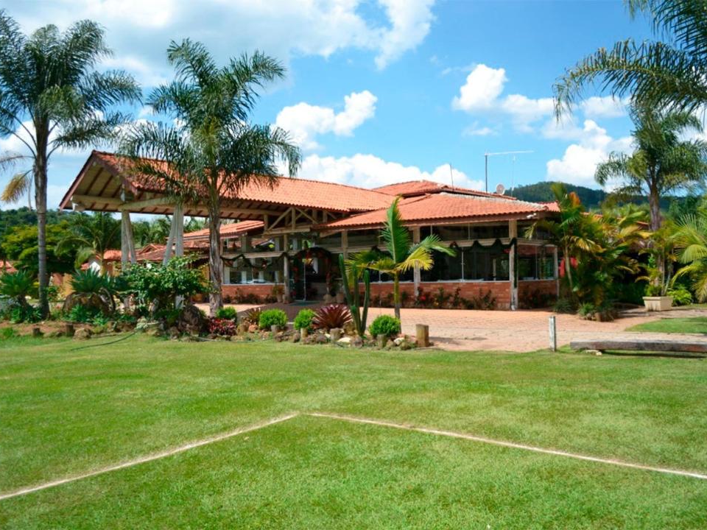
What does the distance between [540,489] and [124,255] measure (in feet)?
65.1

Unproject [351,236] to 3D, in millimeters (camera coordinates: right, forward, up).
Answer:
(-76, 25578, 1169)

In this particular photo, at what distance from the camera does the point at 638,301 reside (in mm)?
23303

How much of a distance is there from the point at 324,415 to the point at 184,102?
1258 centimetres

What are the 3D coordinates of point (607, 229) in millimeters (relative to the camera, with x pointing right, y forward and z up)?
(7612, 18591, 1071)

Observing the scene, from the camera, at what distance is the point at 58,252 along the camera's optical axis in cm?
3510

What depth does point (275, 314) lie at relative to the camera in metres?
15.3

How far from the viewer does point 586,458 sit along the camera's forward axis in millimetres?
5187

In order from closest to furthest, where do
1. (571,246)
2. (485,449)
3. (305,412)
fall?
(485,449), (305,412), (571,246)

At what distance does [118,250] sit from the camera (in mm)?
44509

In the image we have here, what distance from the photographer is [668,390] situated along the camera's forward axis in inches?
299

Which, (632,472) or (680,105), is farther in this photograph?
(680,105)

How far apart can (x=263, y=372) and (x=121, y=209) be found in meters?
13.9

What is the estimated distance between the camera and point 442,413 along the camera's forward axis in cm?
677

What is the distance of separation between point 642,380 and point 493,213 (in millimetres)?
12769

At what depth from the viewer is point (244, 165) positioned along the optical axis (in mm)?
17398

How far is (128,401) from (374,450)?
375cm

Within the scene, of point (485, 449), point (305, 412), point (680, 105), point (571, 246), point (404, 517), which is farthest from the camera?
point (571, 246)

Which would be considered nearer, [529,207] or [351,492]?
[351,492]

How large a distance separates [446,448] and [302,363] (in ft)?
18.0

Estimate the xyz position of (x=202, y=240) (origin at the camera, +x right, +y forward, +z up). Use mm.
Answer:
(-8006, 32832, 1305)

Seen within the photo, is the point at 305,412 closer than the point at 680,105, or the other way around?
the point at 305,412

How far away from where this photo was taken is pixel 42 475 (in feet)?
16.8
